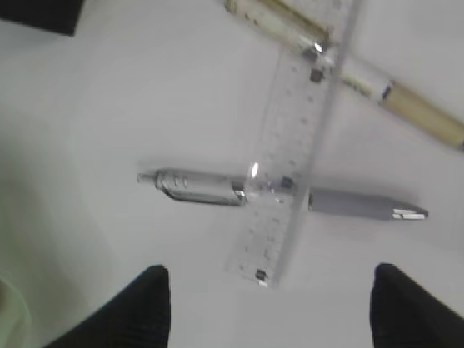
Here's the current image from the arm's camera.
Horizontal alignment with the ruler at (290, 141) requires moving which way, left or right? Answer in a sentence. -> The side of the gripper that the ruler at (290, 141) is on is the right.
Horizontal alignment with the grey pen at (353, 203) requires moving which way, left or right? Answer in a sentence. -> The side of the gripper that the grey pen at (353, 203) is on is the right.
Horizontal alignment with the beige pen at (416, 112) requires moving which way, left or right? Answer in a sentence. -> The side of the gripper that the beige pen at (416, 112) is on is the right.
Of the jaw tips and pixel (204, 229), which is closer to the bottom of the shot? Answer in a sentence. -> The jaw tips are nearer the bottom of the shot than pixel (204, 229).
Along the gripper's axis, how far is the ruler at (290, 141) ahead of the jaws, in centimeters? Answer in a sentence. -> The gripper's remaining advance to be level with the ruler at (290, 141) is 10.0cm.
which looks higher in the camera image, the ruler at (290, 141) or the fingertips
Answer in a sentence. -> In the camera image, the ruler at (290, 141) appears higher than the fingertips.
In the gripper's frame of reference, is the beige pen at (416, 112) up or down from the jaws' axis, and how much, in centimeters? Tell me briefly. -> Move 3.8cm up.
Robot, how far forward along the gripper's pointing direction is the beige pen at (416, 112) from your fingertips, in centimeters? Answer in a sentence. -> Only counting the approach direction, the beige pen at (416, 112) is forward of the fingertip plane by 8.1cm.
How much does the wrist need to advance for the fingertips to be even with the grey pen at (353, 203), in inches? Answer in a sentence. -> Along the gripper's pointing direction, the grey pen at (353, 203) lies ahead of the fingertips by 3.2in.
